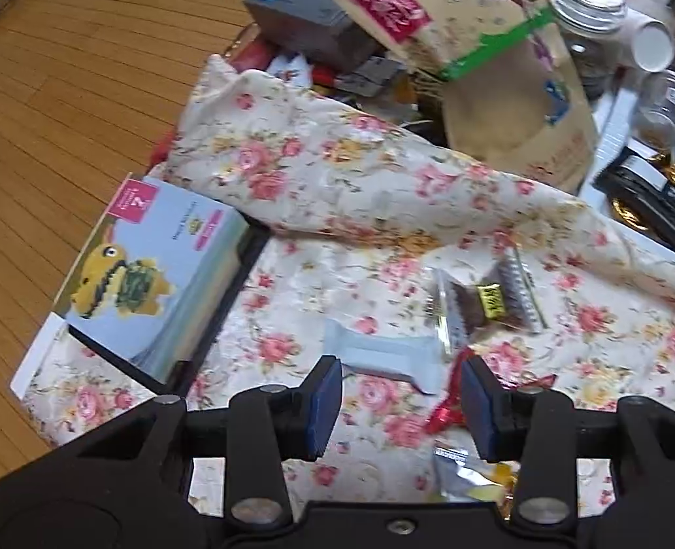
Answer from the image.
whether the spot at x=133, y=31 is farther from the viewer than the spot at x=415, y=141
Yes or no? yes
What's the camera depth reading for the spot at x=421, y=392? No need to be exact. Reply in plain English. Somewhere near 32 cm.
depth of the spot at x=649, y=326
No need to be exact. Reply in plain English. Depth: 31 cm.
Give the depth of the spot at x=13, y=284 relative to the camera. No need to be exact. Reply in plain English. It's about 75 cm away.
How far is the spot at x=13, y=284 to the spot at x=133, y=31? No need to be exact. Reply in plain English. approx 64 cm
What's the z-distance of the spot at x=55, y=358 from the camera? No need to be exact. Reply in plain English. That's 35 cm.
